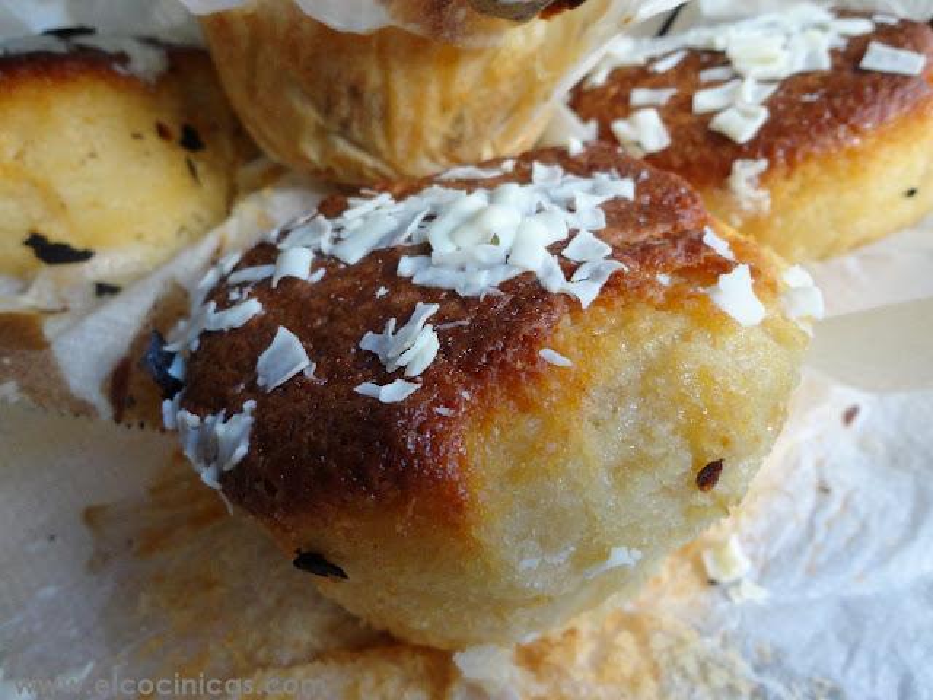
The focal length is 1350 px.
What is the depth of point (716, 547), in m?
0.167
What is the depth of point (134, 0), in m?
0.187
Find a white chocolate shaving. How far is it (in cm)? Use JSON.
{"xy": [212, 438], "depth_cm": 14.4}
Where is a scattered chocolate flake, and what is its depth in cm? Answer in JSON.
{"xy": [54, 251], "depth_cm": 17.4}
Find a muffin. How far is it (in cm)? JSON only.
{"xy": [489, 390], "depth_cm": 13.4}
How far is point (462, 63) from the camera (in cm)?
16.5
